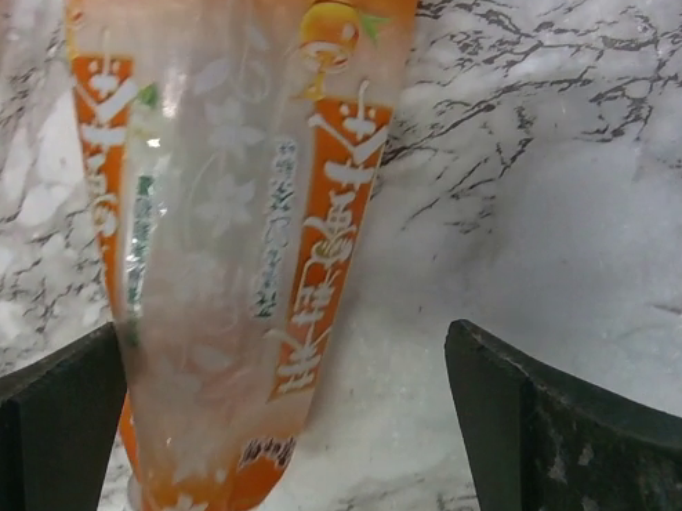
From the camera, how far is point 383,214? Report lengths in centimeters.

Approx. 16.1 centimeters

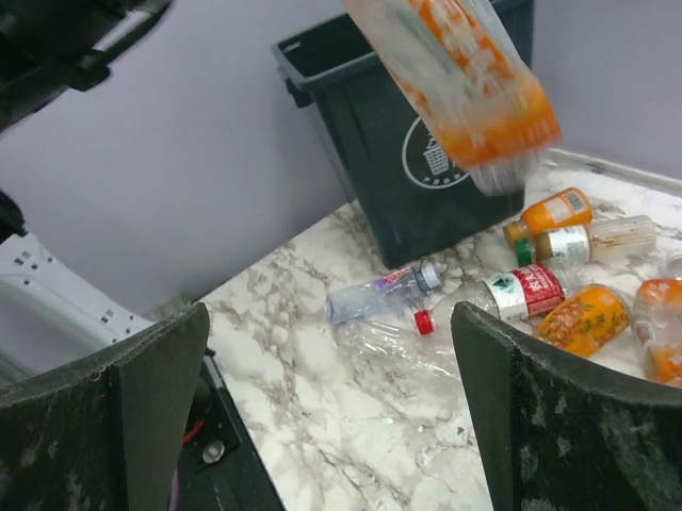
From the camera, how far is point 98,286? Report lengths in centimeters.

Approx. 75.0 centimeters

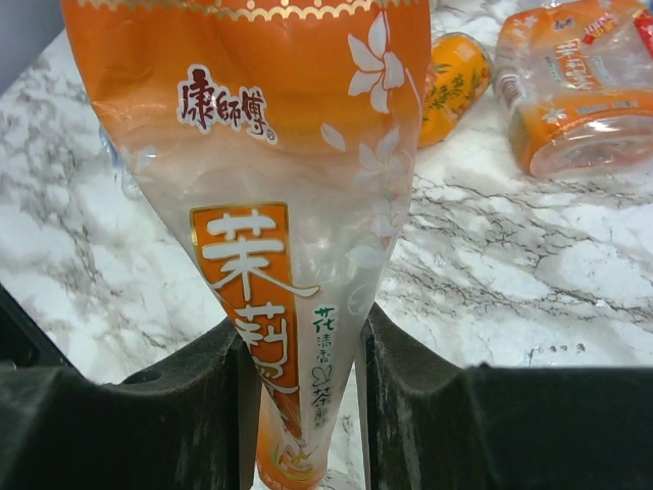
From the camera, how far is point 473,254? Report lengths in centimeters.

Approx. 33.2 centimeters

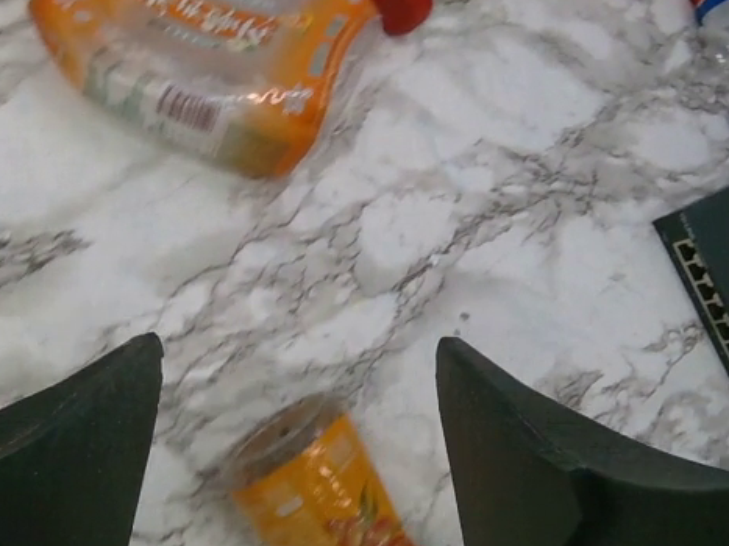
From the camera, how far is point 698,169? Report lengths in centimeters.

Approx. 47.2 centimeters

